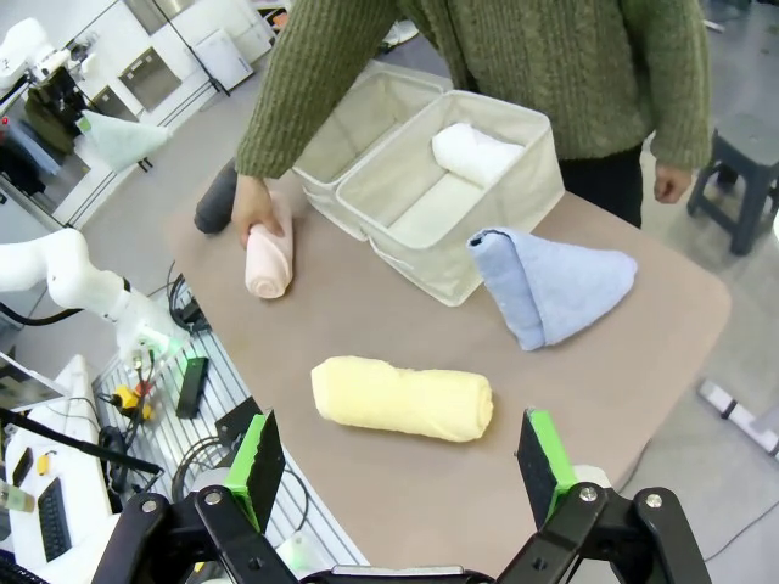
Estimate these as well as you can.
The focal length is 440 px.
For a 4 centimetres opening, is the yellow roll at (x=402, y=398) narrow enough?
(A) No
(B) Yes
(A)
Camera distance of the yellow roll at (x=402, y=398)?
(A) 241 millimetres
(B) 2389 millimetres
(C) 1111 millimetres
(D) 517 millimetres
(D)
